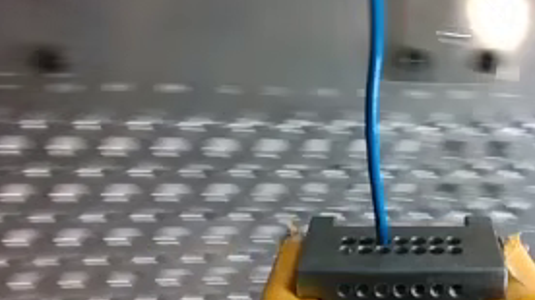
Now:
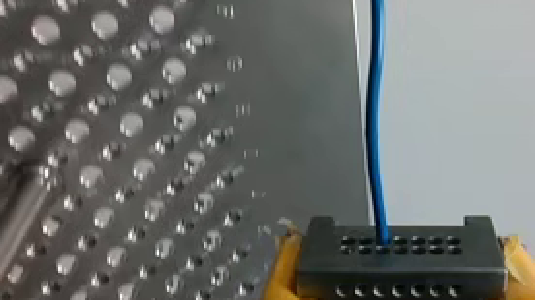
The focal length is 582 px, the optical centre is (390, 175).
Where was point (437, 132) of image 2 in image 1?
hidden
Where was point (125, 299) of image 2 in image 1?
out of view
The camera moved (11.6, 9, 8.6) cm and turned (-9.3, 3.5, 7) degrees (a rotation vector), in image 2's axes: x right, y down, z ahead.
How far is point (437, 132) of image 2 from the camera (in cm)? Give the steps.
Same point in image 1: hidden, so can't triangulate
Depth by eye ≈ 98.6 cm
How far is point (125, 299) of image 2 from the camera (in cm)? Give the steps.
Same point in image 1: out of view, so can't triangulate
Depth by eye ≈ 26.5 cm
